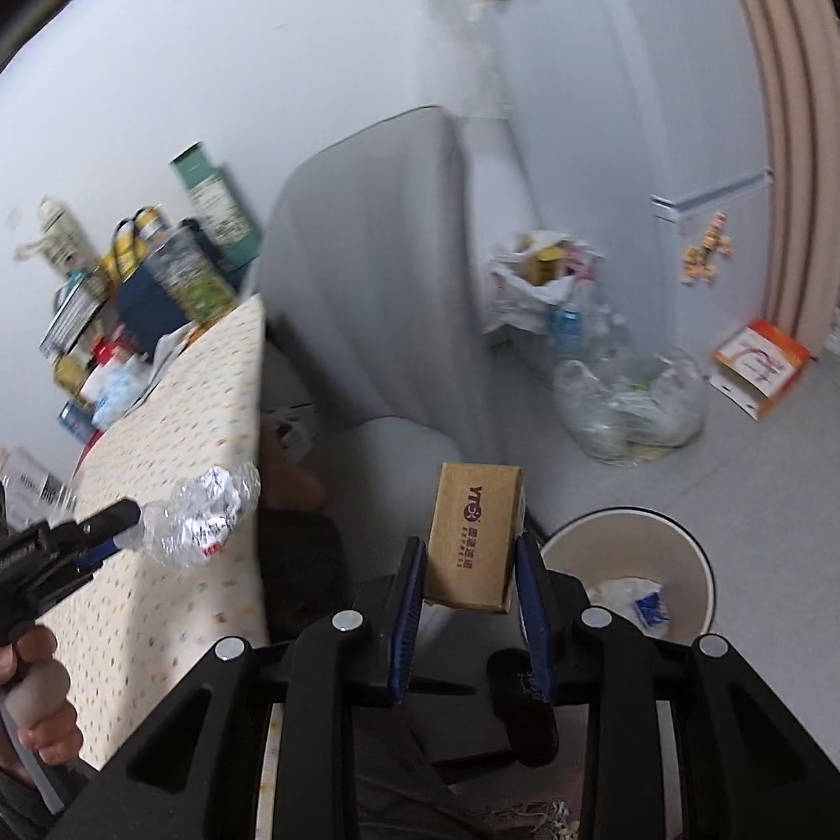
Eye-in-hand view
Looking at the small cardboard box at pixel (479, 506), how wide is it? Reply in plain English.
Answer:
2.5 centimetres
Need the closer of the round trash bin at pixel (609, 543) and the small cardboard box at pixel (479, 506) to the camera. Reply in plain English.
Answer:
I'd say the small cardboard box.
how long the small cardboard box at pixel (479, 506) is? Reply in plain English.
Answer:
I'd put the small cardboard box at pixel (479, 506) at 4.5 centimetres.
